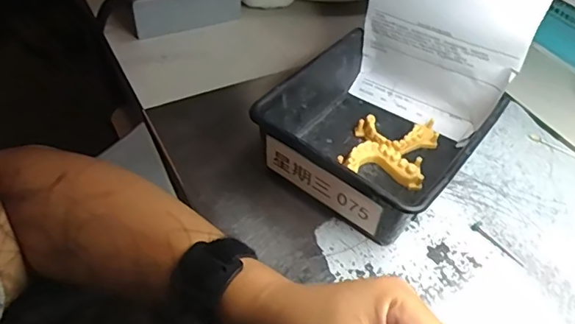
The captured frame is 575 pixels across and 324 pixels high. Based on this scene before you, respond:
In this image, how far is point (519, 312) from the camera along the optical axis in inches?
14.36

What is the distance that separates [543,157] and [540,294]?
0.534ft

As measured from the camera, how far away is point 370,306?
257 millimetres

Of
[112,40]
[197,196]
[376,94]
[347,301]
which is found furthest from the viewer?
[112,40]

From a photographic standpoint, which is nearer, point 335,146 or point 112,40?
point 335,146

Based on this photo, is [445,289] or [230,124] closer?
[445,289]

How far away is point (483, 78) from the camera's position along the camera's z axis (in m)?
0.444

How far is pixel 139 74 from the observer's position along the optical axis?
0.571 m

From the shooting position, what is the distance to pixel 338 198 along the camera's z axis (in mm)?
393

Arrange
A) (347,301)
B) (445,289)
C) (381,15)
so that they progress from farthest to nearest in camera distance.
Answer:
1. (381,15)
2. (445,289)
3. (347,301)

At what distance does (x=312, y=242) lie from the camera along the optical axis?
1.285 ft

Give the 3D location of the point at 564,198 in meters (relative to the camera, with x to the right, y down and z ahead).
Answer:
(0.254, 0.033, 0.450)

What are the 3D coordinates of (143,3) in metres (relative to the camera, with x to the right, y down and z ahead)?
(-0.159, -0.174, 0.538)

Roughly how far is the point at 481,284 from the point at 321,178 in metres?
0.149

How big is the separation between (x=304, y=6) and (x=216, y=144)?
277 mm

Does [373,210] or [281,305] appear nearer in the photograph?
[281,305]

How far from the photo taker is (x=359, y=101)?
52.1cm

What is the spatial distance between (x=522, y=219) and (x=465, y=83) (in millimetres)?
133

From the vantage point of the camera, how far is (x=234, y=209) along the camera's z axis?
0.415 m

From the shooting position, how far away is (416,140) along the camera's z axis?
46.8 centimetres

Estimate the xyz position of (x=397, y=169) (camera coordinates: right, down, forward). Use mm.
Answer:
(98, 7, 439)

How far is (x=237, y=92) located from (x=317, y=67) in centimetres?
10.3

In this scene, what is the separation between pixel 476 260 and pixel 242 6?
40.5 cm
